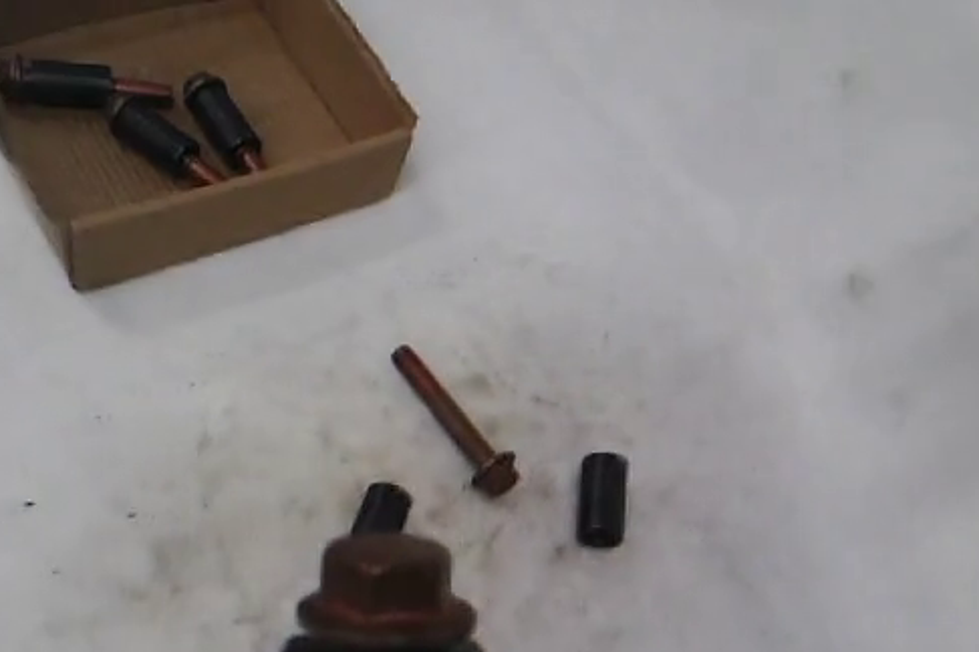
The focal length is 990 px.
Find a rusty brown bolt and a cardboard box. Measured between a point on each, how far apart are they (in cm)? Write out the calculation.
Rusty brown bolt: at (387, 582), depth: about 10.7 cm
Cardboard box: at (315, 91), depth: about 47.2 cm
Offset in the image plane: about 18.2 cm
Depth offset = 47.2 - 10.7 = 36.5 cm
Distance = sqrt(offset in the image plane^2 + depth offset^2) = sqrt(18.2^2 + 36.5^2) = 40.8 cm
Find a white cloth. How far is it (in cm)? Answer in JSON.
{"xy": [742, 292], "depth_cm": 45.9}
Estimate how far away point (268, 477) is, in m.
0.37
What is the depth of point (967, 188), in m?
0.52
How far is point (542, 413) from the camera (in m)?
0.41
